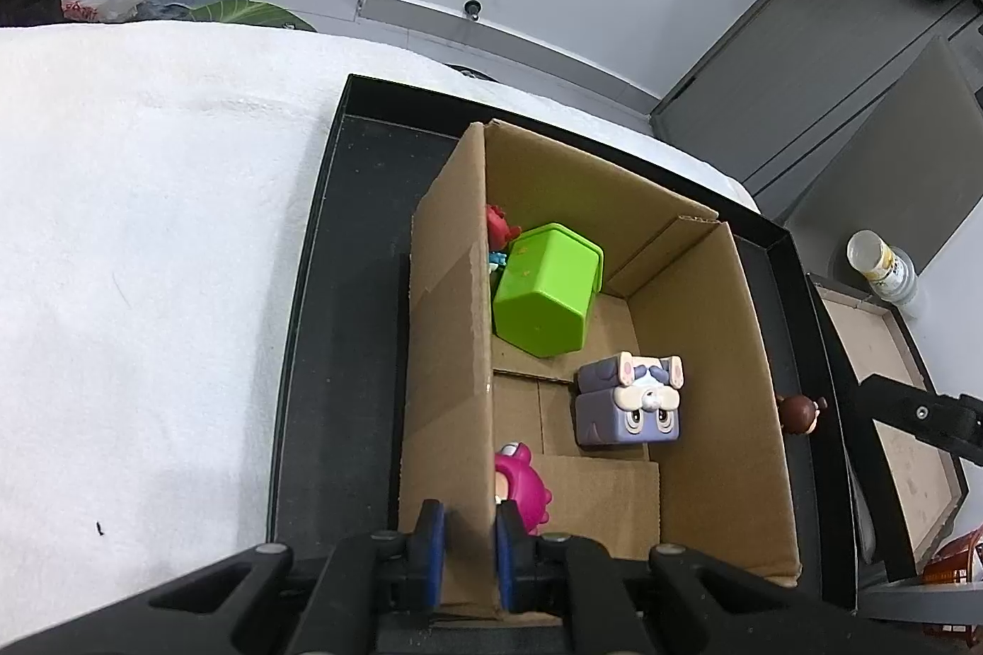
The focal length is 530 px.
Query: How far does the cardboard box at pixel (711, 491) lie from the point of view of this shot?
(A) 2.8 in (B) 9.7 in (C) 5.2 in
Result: (B) 9.7 in
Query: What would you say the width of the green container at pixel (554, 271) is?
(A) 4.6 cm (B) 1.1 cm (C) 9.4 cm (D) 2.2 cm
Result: (A) 4.6 cm
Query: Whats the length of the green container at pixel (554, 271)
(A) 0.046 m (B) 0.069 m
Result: (B) 0.069 m
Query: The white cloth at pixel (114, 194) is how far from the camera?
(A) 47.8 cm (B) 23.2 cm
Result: (B) 23.2 cm
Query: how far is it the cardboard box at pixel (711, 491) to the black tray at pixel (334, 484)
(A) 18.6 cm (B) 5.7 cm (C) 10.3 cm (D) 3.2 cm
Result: (A) 18.6 cm
